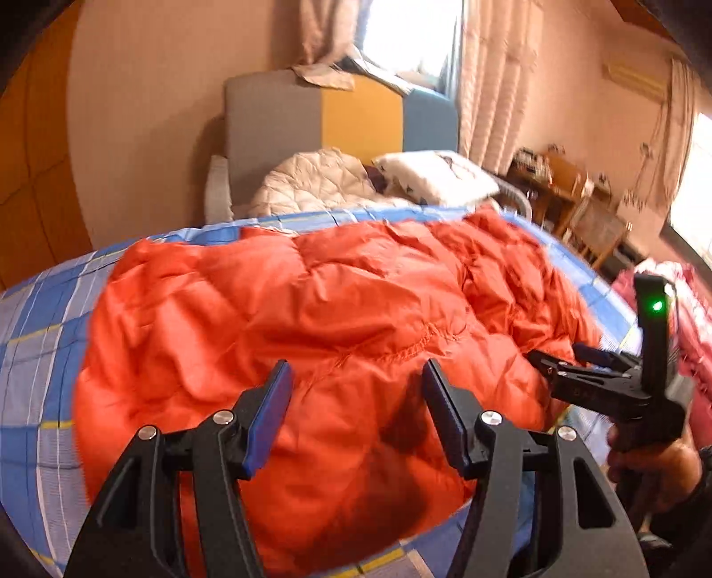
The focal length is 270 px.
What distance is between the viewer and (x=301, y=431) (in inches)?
4.26

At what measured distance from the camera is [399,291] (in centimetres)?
15.1

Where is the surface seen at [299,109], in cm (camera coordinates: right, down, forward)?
(-21.4, -72.5, 85.7)

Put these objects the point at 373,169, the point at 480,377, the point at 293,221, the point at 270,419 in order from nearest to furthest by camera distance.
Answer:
the point at 270,419 < the point at 480,377 < the point at 293,221 < the point at 373,169

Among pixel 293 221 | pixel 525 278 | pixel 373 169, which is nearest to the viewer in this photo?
pixel 525 278

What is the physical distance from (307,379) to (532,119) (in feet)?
8.165

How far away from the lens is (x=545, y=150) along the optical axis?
68.99 inches

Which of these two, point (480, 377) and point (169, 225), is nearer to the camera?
point (480, 377)

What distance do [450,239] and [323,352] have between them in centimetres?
19.7

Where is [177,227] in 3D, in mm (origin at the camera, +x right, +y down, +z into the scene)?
(-943, -379, 1209)

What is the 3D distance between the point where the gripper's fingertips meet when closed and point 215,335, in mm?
81

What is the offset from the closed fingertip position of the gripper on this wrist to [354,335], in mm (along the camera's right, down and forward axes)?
(0, -17, 4)

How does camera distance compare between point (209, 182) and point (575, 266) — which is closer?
point (575, 266)

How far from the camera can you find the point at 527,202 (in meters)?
1.021

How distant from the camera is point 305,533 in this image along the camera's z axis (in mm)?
84

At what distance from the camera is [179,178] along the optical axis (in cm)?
106.4

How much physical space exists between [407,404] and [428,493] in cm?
4.5

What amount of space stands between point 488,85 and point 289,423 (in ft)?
5.827

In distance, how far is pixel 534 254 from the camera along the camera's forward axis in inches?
11.12

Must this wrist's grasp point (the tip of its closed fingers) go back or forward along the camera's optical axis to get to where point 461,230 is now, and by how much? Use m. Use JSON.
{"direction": "forward", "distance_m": 0.153}

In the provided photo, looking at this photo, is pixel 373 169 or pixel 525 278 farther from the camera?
pixel 373 169

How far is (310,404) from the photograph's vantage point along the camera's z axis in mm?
116

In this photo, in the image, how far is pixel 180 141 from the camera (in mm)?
954

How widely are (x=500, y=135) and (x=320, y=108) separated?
1.167 meters

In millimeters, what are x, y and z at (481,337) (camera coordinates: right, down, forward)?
(84, 26, 170)

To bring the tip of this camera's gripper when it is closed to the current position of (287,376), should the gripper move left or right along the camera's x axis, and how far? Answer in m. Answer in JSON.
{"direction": "left", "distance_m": 0.028}

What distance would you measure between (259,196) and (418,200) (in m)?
0.508
